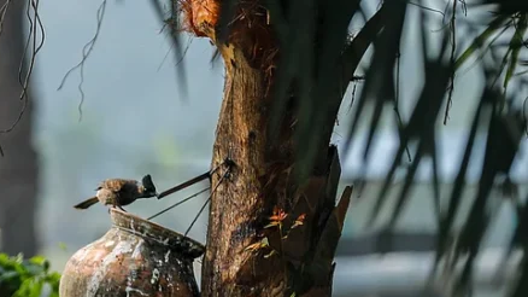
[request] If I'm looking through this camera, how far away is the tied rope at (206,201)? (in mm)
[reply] It's about 3072 millimetres away.
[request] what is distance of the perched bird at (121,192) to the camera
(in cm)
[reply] Around 317.7 centimetres.
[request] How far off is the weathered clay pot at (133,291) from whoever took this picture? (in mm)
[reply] Somewhere near 3029 millimetres.
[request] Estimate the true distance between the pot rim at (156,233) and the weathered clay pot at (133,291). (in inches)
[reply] 5.6 inches
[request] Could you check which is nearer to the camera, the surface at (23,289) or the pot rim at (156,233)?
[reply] I'd say the pot rim at (156,233).
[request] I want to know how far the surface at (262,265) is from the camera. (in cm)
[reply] Looks like 291.7 centimetres.
